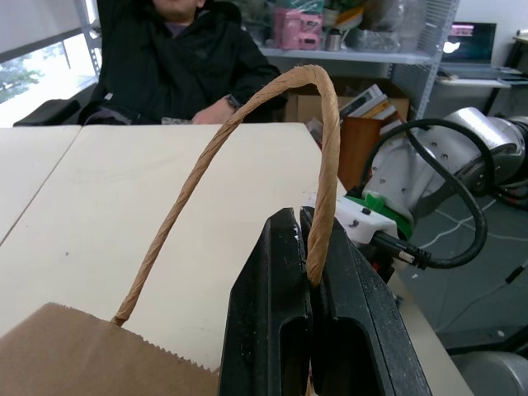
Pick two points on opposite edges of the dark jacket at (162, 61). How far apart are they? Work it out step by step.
Real size ≈ 47.1 cm
Endpoints: (102, 61), (266, 61)
Size in the image = 266 - 102 = 164 px
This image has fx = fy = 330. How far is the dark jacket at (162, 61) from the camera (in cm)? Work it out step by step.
Depth = focal length · real size / size in the image = 330 · 47.1 / 164 = 94.8 cm
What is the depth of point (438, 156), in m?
0.263
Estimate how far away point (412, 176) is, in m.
0.265
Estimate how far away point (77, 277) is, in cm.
30.0
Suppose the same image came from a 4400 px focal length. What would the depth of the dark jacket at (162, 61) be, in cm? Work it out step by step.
Depth = focal length · real size / size in the image = 4400 · 47.1 / 164 = 1263.7 cm
